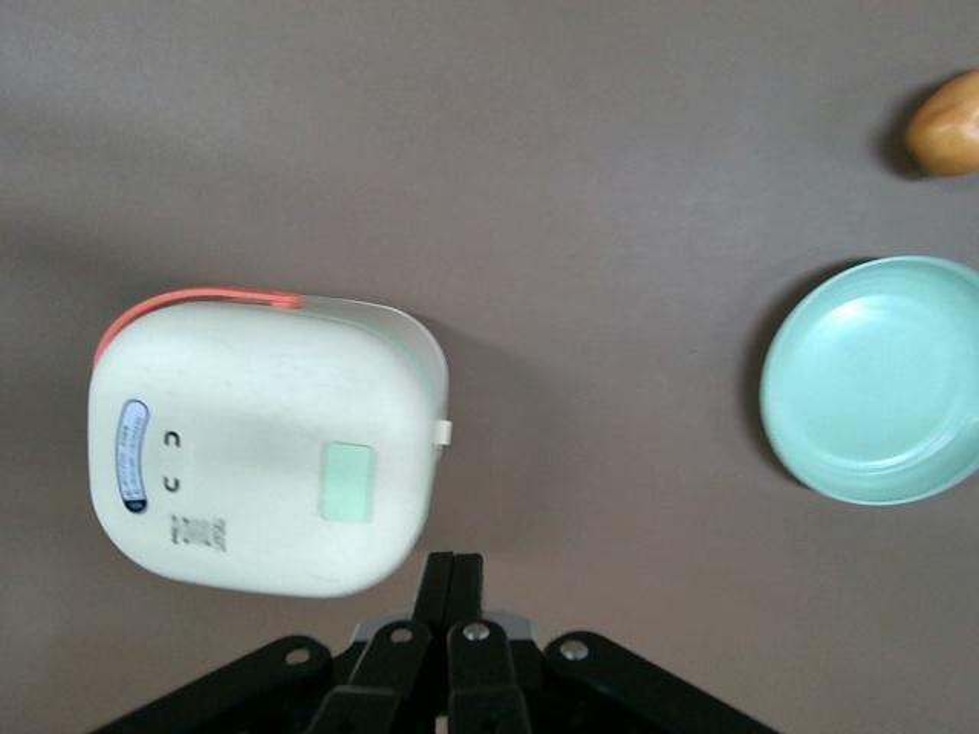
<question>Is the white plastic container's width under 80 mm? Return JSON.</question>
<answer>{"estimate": false}</answer>
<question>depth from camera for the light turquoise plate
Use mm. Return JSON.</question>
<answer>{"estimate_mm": 468}</answer>
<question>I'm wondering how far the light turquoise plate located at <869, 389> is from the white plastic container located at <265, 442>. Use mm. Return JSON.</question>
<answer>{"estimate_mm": 449}</answer>
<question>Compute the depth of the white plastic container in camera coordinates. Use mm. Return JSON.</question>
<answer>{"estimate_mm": 303}</answer>
